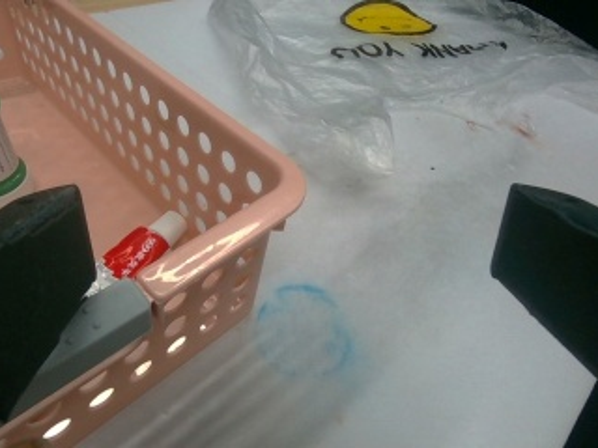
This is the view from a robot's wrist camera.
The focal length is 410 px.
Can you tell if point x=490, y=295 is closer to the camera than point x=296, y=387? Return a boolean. false
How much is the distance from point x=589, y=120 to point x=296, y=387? roughly 381 mm
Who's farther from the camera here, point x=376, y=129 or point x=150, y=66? point x=376, y=129
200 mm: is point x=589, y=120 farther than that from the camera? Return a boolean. true
